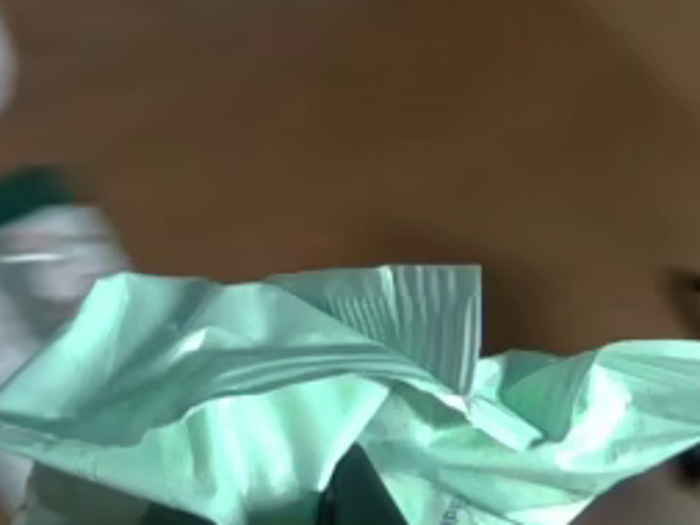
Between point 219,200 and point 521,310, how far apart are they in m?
0.261

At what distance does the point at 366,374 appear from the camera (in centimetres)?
8.7

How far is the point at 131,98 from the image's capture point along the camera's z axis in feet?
2.130

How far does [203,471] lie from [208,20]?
0.703 meters

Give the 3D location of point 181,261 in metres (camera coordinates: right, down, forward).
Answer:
(-0.114, -0.001, 0.599)

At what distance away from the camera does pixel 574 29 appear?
1.032 metres

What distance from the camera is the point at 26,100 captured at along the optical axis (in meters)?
0.602

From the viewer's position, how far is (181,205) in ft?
2.044

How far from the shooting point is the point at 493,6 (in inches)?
38.35

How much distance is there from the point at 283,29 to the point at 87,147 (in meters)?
0.248

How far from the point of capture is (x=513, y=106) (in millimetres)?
889

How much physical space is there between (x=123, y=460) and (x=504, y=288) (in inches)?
26.81

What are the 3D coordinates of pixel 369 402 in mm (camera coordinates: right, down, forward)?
(2, 13, 86)

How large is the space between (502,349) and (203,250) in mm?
248

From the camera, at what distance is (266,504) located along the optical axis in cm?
8.0

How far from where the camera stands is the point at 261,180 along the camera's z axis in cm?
67.4

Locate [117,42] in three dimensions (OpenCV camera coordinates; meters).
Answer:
(-0.181, -0.170, 0.673)

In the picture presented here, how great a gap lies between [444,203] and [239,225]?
0.201m
